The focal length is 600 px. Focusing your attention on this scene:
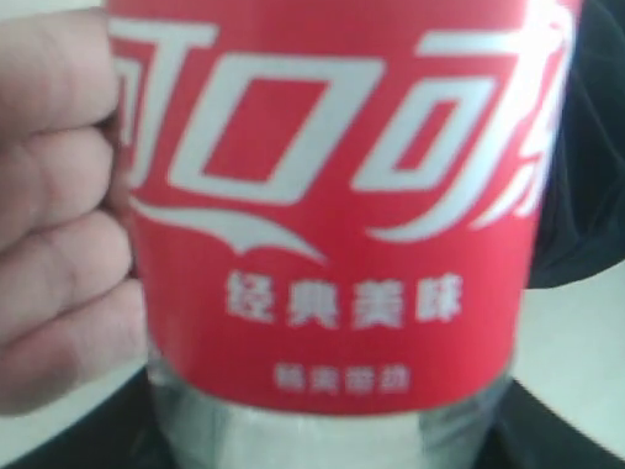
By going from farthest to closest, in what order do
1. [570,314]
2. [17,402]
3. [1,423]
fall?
[570,314], [1,423], [17,402]

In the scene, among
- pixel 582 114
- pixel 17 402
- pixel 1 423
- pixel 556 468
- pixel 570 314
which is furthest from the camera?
pixel 570 314

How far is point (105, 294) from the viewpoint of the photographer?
0.137 meters

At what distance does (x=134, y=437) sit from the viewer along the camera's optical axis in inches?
2.76

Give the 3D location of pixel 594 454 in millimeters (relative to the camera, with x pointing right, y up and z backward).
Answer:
(30, -24, -67)

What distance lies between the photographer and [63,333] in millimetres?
129

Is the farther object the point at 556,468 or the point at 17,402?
the point at 17,402

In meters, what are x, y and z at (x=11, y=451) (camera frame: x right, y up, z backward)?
(-0.086, -0.061, -0.180)

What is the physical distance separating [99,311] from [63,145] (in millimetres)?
37

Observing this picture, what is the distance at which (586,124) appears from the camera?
0.237 metres

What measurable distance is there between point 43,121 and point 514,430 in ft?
0.310

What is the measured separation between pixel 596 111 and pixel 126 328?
196mm

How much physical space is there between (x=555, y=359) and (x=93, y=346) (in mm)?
352

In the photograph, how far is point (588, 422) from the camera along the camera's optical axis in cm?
45.8

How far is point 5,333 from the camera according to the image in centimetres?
12.1

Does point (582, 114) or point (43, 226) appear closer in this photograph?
point (43, 226)

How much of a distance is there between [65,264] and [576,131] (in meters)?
0.198

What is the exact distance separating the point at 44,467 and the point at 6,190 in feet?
0.208

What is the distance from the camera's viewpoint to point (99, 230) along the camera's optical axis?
13.1cm

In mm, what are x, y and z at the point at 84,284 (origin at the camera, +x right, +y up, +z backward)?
(-48, -10, -129)

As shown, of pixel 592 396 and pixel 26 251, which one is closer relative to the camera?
pixel 26 251

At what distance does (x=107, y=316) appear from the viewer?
13.5cm

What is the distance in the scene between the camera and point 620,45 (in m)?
0.250
